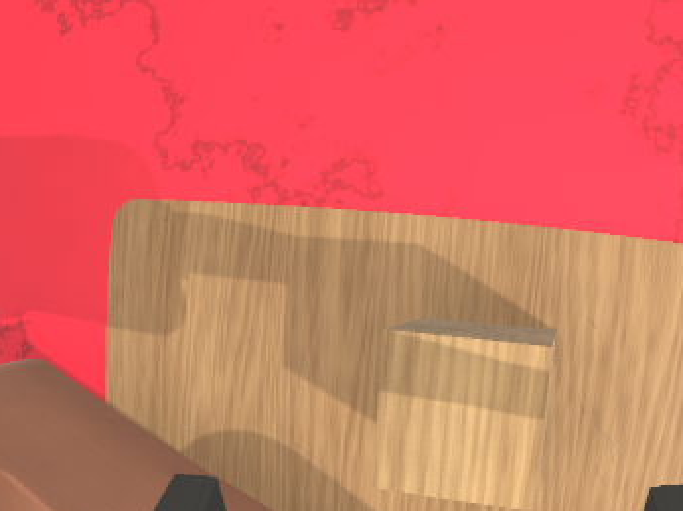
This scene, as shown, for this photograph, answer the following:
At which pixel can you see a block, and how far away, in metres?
(462,411), 0.171 metres

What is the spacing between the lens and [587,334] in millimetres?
203

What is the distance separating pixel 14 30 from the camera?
1.010ft

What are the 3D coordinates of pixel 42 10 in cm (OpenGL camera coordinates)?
(-16.2, 13.2, -30.0)

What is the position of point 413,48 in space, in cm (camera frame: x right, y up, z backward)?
(2.5, 7.8, -22.8)

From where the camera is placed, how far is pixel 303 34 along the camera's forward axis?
0.245 m

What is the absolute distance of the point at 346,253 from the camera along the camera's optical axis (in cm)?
23.5

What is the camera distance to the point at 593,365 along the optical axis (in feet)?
0.664

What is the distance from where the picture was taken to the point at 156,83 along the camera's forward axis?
269 millimetres

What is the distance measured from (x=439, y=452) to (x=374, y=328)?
6.7 cm

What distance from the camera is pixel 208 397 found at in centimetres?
25.6

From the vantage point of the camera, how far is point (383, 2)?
9.17 inches
